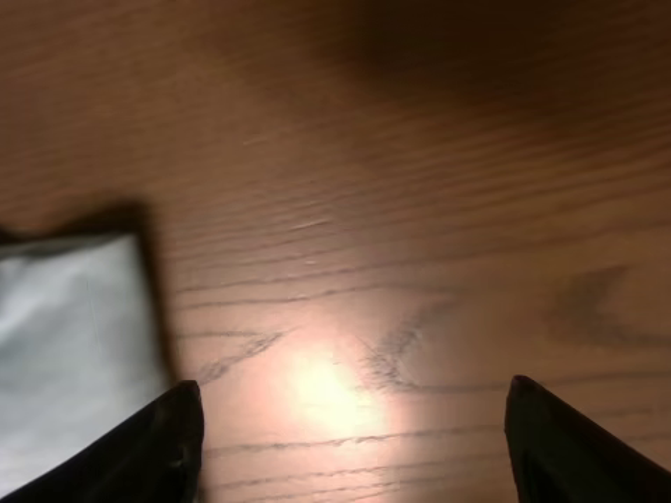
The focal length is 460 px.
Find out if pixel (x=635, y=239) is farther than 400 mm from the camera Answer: no
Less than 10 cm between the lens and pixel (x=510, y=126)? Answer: no
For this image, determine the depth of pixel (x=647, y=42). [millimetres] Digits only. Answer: 180
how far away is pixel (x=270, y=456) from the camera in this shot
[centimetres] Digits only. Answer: 23.2
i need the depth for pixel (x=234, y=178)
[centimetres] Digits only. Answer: 20.2
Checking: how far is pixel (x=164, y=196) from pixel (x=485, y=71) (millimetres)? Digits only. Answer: 149
